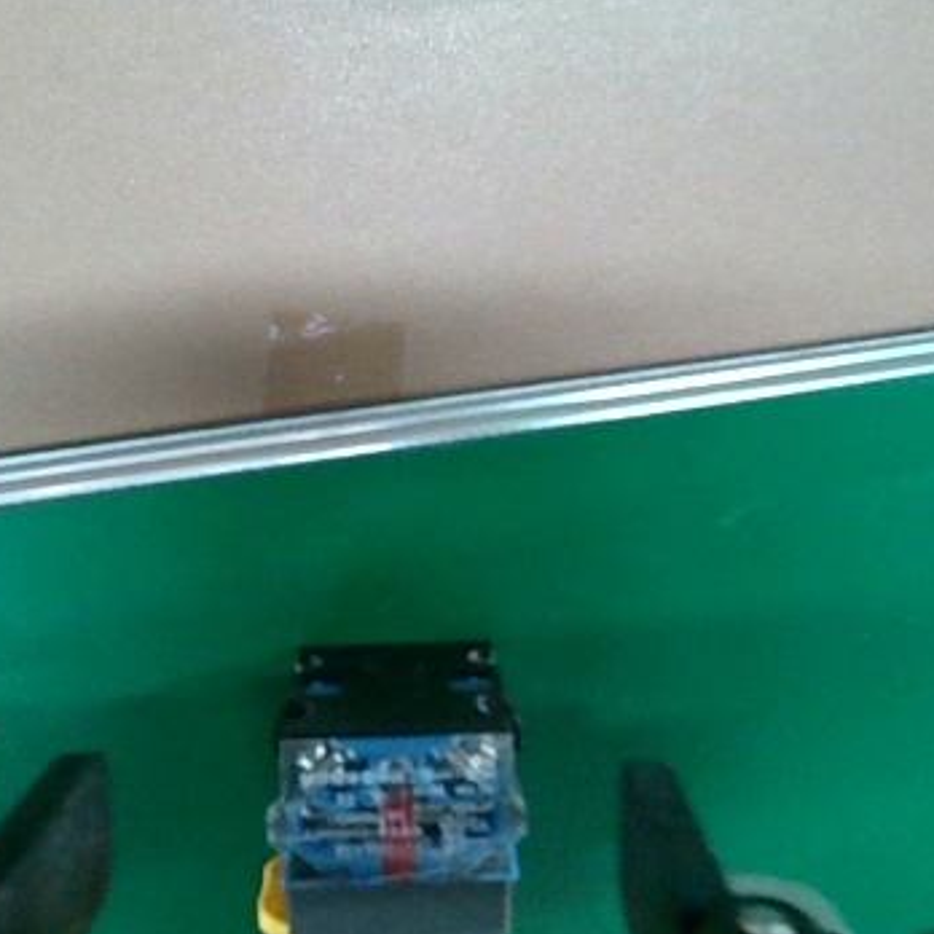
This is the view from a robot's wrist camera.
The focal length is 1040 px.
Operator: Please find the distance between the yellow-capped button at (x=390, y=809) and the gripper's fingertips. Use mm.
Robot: about 27 mm
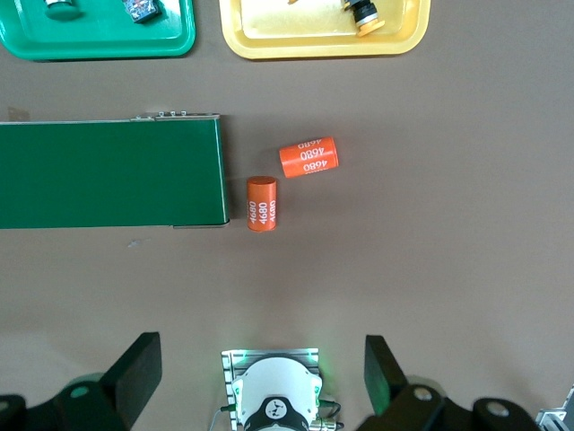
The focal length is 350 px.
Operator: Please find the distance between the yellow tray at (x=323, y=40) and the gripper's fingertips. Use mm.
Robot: about 426 mm
